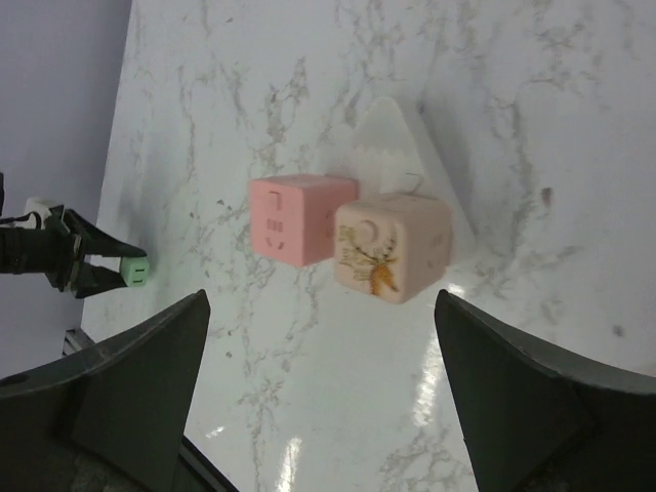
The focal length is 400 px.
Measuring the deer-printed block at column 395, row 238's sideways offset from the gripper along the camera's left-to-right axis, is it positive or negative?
Positive.
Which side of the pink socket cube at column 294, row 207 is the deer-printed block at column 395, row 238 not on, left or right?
Left.
